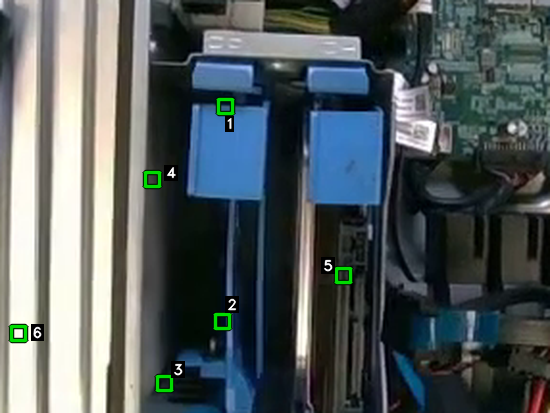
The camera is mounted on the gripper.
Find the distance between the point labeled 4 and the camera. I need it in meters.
0.206 m
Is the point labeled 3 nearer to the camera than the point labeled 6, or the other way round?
the point labeled 3
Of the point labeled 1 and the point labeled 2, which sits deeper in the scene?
the point labeled 2
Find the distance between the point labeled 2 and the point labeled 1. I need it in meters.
0.080 m
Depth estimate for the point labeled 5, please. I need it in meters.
0.223 m
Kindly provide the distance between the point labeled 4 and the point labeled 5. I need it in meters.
0.062 m
